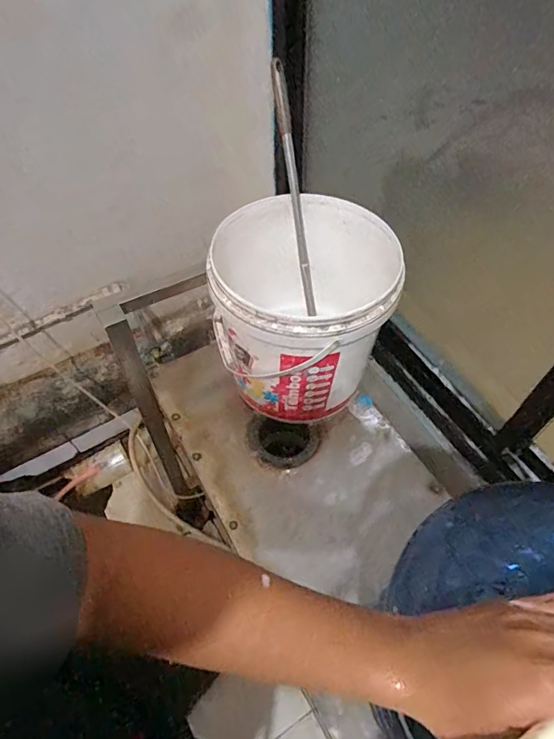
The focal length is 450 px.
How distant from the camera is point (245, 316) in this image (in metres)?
0.651

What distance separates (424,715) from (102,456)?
1517 millimetres

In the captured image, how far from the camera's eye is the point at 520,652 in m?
0.268

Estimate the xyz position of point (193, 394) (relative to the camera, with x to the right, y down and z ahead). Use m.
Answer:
(-0.185, 0.055, 1.003)

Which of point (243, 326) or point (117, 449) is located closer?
point (243, 326)

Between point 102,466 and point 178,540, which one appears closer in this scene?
point 178,540

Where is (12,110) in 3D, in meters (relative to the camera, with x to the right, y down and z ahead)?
(-0.484, -0.475, 0.830)

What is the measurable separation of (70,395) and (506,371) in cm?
118.4

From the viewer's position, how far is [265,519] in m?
0.779

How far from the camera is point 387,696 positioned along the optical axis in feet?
0.958

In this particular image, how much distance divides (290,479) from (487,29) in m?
0.803

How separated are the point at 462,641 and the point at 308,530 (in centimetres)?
49.2

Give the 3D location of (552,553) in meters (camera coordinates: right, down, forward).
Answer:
(0.228, 0.152, 0.375)

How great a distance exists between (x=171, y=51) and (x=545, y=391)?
1.096m

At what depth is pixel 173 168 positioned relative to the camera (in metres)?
1.303

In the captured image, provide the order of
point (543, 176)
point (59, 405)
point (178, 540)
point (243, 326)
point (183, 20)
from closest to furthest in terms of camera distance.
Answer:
1. point (178, 540)
2. point (243, 326)
3. point (543, 176)
4. point (183, 20)
5. point (59, 405)

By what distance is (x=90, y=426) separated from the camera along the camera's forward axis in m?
1.500

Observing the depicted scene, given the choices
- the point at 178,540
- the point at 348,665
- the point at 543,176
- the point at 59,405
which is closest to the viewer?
the point at 348,665

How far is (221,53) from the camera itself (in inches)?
46.80

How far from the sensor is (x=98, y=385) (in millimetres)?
1381

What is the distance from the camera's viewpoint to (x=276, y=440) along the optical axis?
3.172ft

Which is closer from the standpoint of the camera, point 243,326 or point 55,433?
point 243,326

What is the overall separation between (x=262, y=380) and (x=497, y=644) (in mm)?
555
